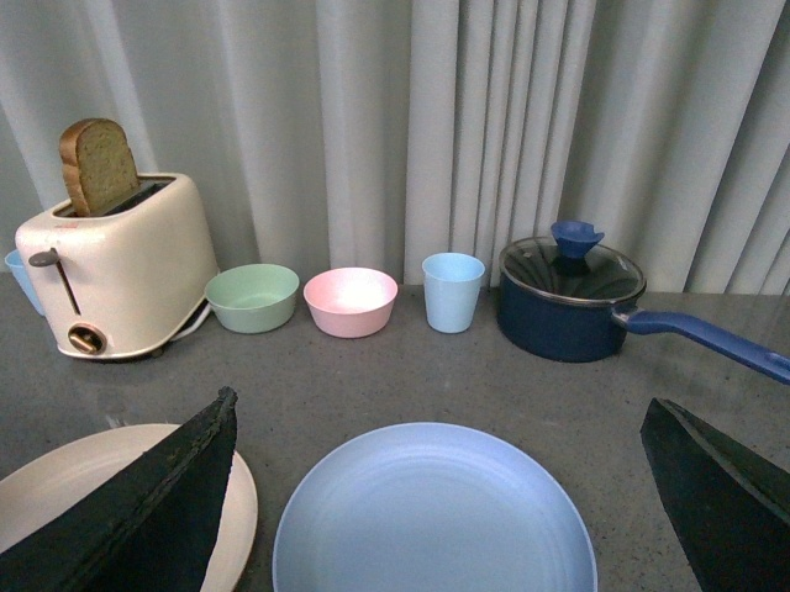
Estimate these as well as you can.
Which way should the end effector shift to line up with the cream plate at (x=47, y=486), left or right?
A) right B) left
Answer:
B)
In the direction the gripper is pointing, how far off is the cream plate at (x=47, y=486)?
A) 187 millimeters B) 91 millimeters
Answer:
A)
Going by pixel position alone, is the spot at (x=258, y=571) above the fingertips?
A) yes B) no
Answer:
B)
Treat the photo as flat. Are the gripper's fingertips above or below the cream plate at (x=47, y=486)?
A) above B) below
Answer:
A)
